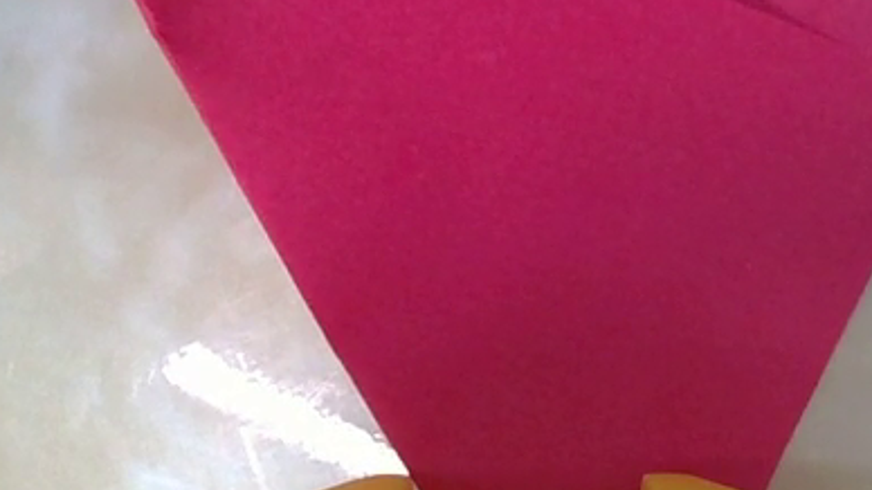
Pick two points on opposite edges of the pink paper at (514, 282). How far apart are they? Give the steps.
Physical size ≈ 7.0 cm
Opposite edges: (213, 132), (794, 422)
Apparent size = √((794 − 213)² + (422 − 132)²) = 649 px
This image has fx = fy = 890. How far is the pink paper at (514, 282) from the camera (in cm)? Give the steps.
Distance from the camera = focal length × physical size ÷ apparent size = 890 × 7.0 ÷ 649 = 9.6 cm
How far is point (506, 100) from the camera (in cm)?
9.2
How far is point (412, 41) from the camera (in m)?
0.09
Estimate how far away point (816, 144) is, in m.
0.09
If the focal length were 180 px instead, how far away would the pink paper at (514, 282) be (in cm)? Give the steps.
Distance from the camera = focal length × physical size ÷ apparent size = 180 × 7.0 ÷ 649 = 1.9 cm
